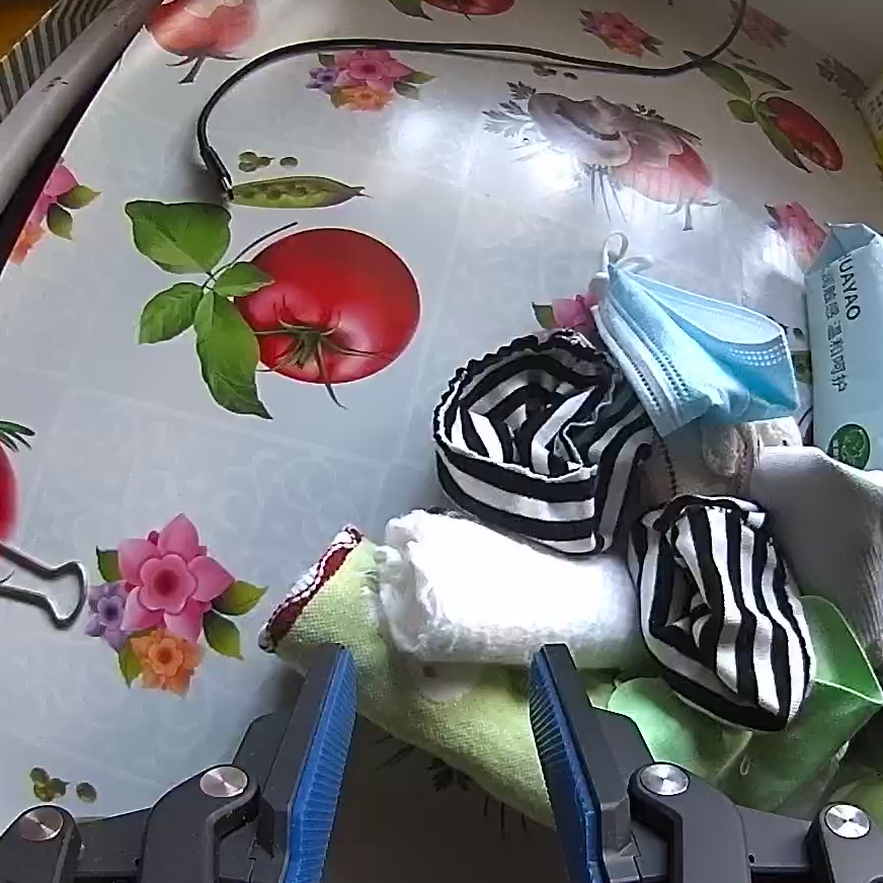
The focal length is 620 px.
<question>The white towel located at column 466, row 590 wider than 0.05 meters?</question>
<answer>No</answer>
<question>Toward which side of the frame must the blue face mask located at column 696, row 356 be moved to get to the white towel located at column 466, row 590? Say left or right.</question>
<answer>Left</answer>
<question>To bring the white towel located at column 466, row 590 over to the blue face mask located at column 696, row 356, does the robot need to move it down or up in the image?</question>
<answer>Up</answer>
